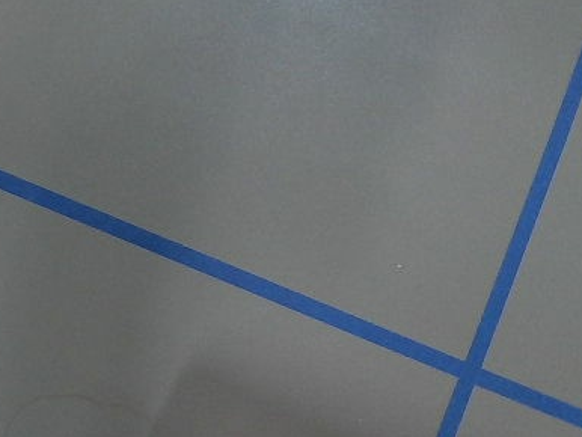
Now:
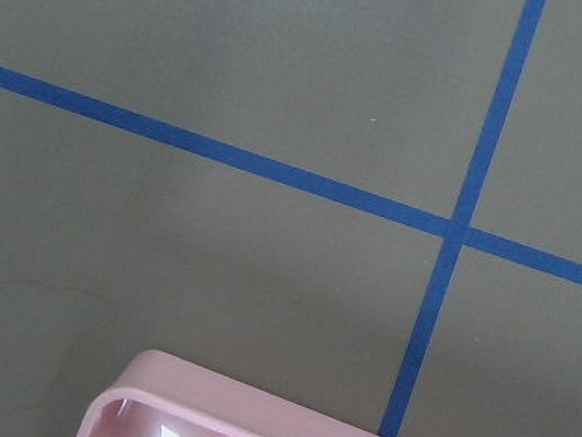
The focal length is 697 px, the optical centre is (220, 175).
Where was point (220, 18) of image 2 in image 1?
[267, 166]
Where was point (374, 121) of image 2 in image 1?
[400, 266]
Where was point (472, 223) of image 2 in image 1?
[484, 365]
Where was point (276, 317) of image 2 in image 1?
out of view
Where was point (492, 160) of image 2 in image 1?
[504, 308]
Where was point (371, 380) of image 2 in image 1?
out of view
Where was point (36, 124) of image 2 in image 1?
[96, 251]
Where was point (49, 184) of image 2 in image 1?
[103, 307]
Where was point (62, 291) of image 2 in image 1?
[108, 407]
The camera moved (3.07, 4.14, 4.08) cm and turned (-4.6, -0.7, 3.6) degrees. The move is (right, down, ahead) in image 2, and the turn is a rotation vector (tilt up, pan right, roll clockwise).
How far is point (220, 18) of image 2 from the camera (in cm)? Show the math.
Same point in image 1: (267, 166)
Lens distortion: small
Without the rotation = (267, 166) rotated by (4.6, 0.7, -3.6) degrees = (273, 107)
Parallax in y = 107 - 18 = 89 px
Pixels from centre = 107 - 175 = -68 px
Depth = (focal length * move down - pixels from centre * move ahead) / parallax = (697 * 4.14 - (-68) * 4.08) / 89 = (2885.58 - (-277.44)) / 89 = 3163.02 / 89 = 35.5 cm
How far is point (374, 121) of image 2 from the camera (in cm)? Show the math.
Same point in image 1: (400, 266)
Lens distortion: small
Without the rotation = (400, 266) rotated by (4.6, 0.7, -3.6) degrees = (411, 198)
Parallax in y = 198 - 121 = 77 px
Pixels from centre = 198 - 175 = 23 px
Depth = (focal length * move down - pixels from centre * move ahead) / parallax = (697 * 4.14 - 23 * 4.08) / 77 = (2885.58 - 93.84) / 77 = 2791.74 / 77 = 36.3 cm
